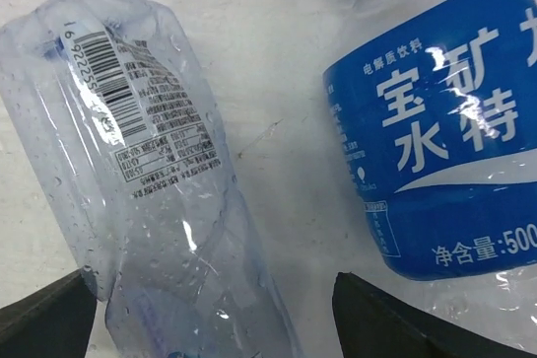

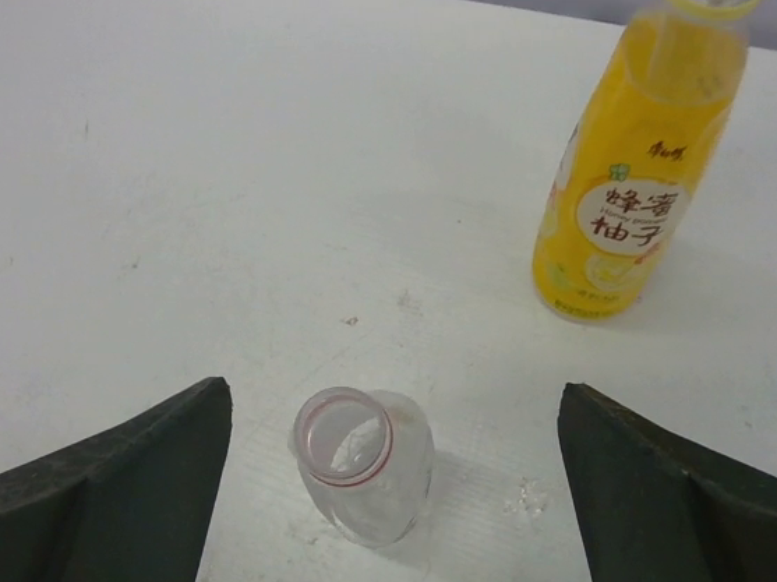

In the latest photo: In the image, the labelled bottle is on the right.
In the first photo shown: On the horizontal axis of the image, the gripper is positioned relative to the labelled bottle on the right.
